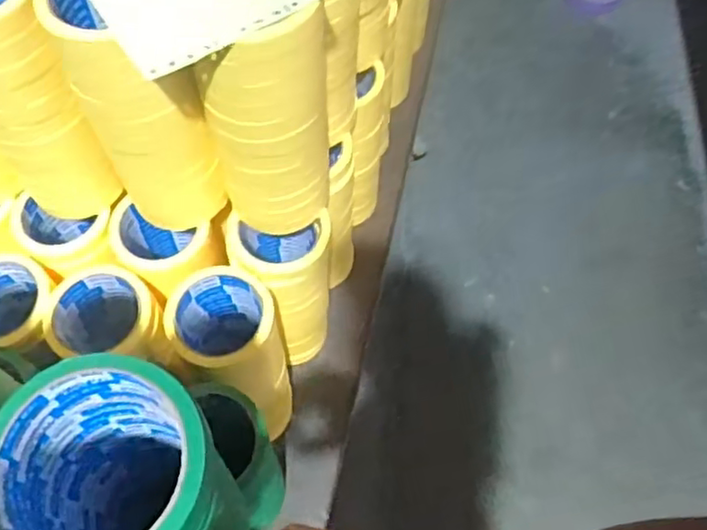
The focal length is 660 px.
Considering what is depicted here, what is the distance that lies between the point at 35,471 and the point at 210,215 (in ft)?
1.17

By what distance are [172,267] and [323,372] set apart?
26.2cm

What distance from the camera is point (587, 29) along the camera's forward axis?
174.5 cm

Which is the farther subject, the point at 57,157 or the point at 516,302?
the point at 516,302

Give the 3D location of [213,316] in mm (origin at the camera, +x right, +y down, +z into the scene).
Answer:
(-141, 52, 651)

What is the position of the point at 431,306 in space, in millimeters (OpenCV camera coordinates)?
(181, 99, 1582)

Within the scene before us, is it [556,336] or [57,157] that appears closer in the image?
[57,157]

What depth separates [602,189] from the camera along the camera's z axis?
1.65 metres

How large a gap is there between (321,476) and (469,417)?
89.0 cm

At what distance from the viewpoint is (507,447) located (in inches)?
61.12

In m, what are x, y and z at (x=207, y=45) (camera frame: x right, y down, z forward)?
(-0.091, -0.137, 0.409)

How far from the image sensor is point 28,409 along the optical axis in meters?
0.27

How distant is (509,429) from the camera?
5.115ft

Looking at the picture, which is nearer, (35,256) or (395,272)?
(35,256)

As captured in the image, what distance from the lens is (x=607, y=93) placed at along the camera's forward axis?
5.535ft

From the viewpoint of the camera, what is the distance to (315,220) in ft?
2.06

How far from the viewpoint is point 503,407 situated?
1.57 metres

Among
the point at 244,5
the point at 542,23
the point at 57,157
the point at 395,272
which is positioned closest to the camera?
the point at 244,5

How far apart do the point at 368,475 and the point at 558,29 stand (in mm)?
1204

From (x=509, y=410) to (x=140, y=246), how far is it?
44.35 inches

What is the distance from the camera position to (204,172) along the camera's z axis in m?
0.58

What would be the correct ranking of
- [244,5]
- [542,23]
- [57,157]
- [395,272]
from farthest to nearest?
[542,23]
[395,272]
[57,157]
[244,5]

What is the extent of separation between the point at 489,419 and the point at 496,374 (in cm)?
10.6
